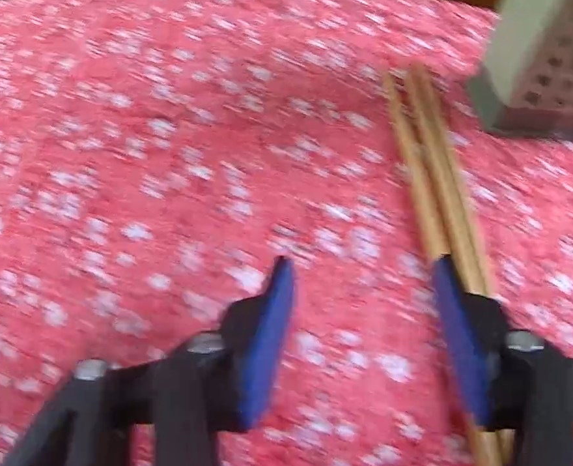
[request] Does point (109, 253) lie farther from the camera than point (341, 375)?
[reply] yes
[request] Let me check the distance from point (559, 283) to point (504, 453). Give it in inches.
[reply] 3.5 inches
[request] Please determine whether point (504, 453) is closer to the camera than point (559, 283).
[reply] yes
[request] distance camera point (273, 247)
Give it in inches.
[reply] 6.9 inches
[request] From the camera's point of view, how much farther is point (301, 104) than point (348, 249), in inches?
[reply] 1.8 inches
